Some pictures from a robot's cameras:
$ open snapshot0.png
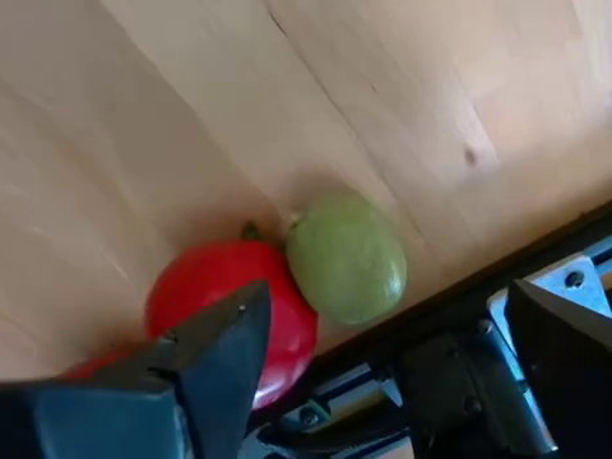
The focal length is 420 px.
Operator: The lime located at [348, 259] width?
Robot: Probably around 1.7 inches.
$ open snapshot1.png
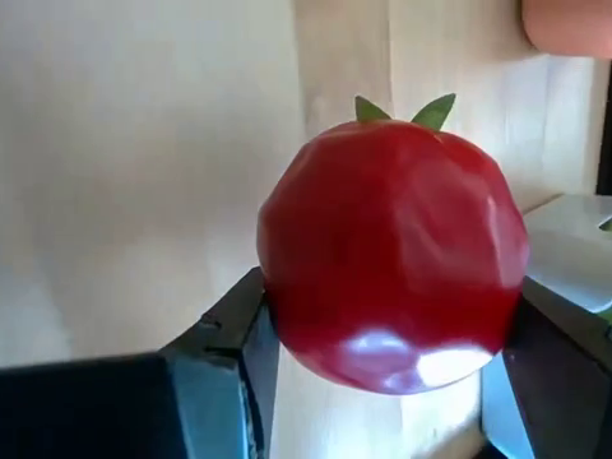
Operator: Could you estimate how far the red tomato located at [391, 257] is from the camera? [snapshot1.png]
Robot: It's about 2.9 inches away.
